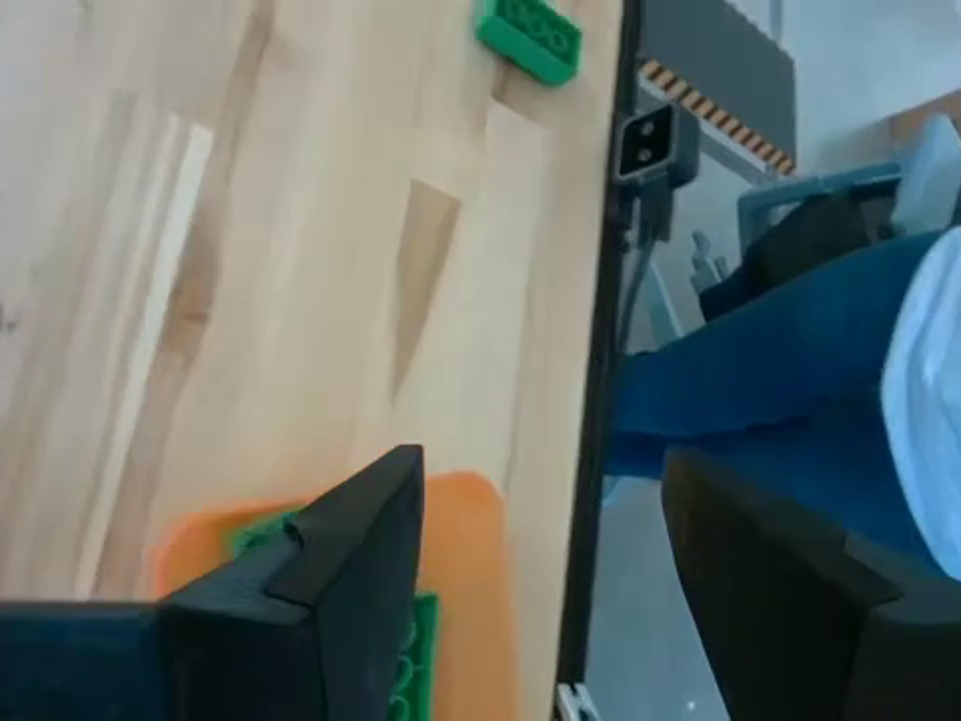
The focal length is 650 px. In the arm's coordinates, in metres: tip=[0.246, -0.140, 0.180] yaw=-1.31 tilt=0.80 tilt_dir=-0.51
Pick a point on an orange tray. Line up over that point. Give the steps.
Orange tray: at (465, 543)
Where the gripper would land: (242, 488)
Gap right in the image ≈ 0.081 m
Gap up in the image ≈ -0.023 m
Image right, in the arm's axes = (cos(yaw), sin(yaw)) = (cos(-1.31), sin(-1.31)) = (0.258, -0.966)
Image up, in the arm's axes = (-sin(yaw), cos(yaw)) = (0.966, 0.258)
Move = gap right * image right + gap up * image up = 0.081 * (0.258, -0.966) + (-0.023) * (0.966, 0.258) = (-0.001, -0.084) m
Target = tip + move = (0.246, -0.140) + (-0.001, -0.084) = (0.245, -0.224) m
Distance to move = sqrt((-0.001)^2 + (-0.084)^2) = 0.084 m
Lined up before moving (within 0.02 m)? 0.084 >= 0.02, so no
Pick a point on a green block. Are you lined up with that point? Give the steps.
Green block: at (527, 33)
Where the gripper would land: (242, 488)
Gap right in the image ≈ 0.128 m
Gap up in the image ≈ 0.252 m
Image right, in the arm's axes = (cos(yaw), sin(yaw)) = (cos(-1.31), sin(-1.31)) = (0.258, -0.966)
Image up, in the arm's axes = (-sin(yaw), cos(yaw)) = (0.966, 0.258)
Move = gap right * image right + gap up * image up = 0.128 * (0.258, -0.966) + 0.252 * (0.966, 0.258) = (0.276, -0.059) m
Target = tip + move = (0.246, -0.140) + (0.276, -0.059) = (0.522, -0.199) m
Distance to move = sqrt(0.276^2 + (-0.059)^2) = 0.282 m
Lined up (within 0.02 m)? 0.282 >= 0.02, so no
